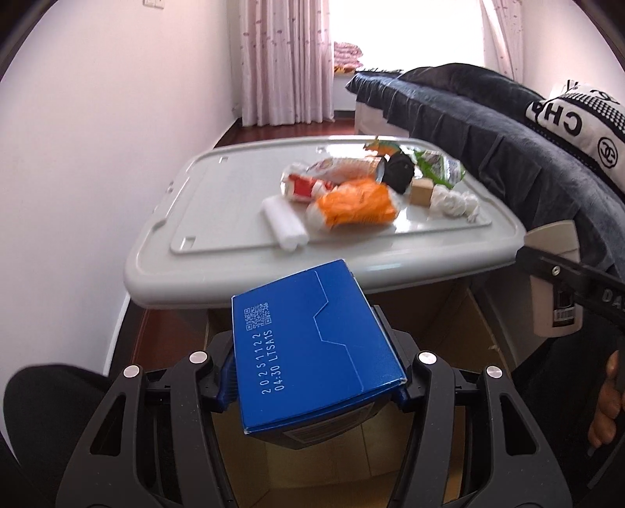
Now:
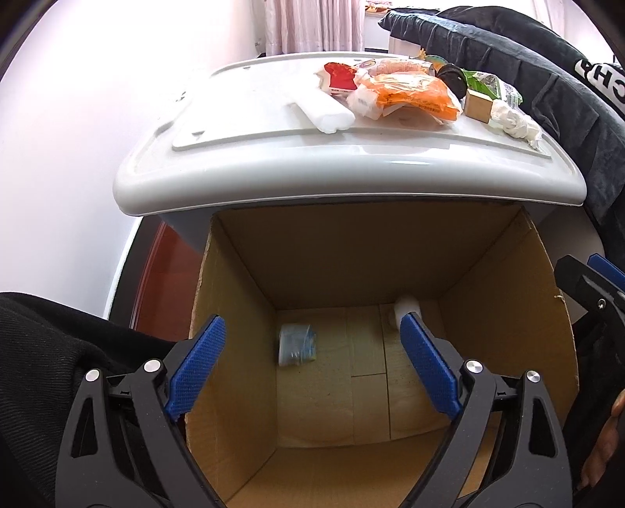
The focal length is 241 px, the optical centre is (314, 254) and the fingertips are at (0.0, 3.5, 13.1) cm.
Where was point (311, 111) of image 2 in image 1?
[277, 231]
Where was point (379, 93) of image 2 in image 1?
[327, 216]
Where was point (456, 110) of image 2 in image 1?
[394, 213]
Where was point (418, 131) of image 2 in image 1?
[364, 235]
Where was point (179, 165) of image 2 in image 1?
[181, 272]
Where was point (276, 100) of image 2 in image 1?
[251, 205]
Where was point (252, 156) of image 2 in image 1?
[236, 273]
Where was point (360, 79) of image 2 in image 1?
[316, 194]
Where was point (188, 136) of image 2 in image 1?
[183, 240]
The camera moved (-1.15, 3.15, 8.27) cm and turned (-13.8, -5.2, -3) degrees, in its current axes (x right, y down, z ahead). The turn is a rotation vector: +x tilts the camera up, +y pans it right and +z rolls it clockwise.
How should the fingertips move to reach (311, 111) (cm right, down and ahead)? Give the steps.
In image 1: (277, 231)
Lens distortion: too large to triangulate
Depth by eye ≈ 18.6 cm
Right of the camera ≈ -0.2 cm
Down from the camera ≈ -12.7 cm
Offset = (right, down, depth) - fingertips = (-0.2, -12.7, 18.6) - (0.0, 3.5, 13.1) = (-0.2, -16.2, 5.5) cm
If I closed now, would that point be between the fingertips? no
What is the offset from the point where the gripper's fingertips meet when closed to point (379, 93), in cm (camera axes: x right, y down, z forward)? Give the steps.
In image 1: (327, 216)
Lens distortion: too large to triangulate
Depth by eye ≈ 16.3 cm
Right of the camera ≈ 5.4 cm
Down from the camera ≈ -13.4 cm
Offset = (right, down, depth) - fingertips = (5.4, -13.4, 16.3) - (0.0, 3.5, 13.1) = (5.4, -16.9, 3.2) cm
If I closed now, would that point be between the fingertips? no
